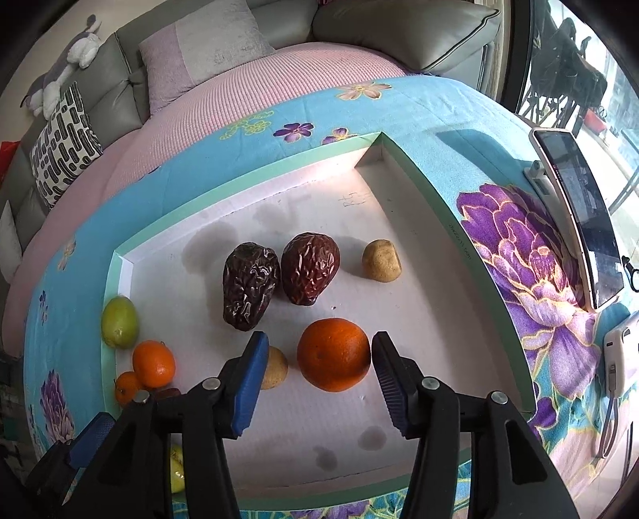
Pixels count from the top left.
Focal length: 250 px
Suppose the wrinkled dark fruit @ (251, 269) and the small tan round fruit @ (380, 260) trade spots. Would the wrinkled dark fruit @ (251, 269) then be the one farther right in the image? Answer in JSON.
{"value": "yes"}
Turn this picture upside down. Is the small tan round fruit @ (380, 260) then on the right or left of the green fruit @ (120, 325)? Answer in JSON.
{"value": "left"}
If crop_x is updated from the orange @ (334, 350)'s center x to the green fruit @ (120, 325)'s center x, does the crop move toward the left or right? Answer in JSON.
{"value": "left"}
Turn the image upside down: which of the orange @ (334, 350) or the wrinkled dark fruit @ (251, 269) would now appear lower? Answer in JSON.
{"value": "the wrinkled dark fruit"}
